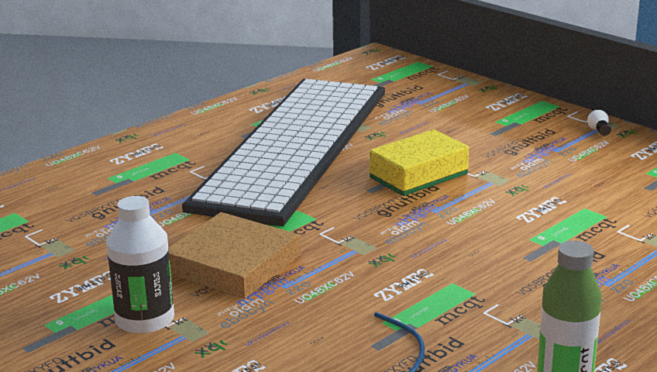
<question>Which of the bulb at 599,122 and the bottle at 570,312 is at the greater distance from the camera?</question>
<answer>the bulb</answer>
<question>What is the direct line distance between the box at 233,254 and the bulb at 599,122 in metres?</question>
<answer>approx. 0.59 metres</answer>
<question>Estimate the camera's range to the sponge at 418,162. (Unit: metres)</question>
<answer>approx. 1.43 metres</answer>
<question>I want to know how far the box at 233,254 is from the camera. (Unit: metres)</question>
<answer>approx. 1.25 metres</answer>
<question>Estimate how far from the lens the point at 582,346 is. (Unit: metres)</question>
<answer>approx. 1.02 metres</answer>
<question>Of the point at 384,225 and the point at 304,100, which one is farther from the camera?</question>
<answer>the point at 304,100</answer>
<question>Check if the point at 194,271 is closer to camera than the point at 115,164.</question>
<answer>yep</answer>
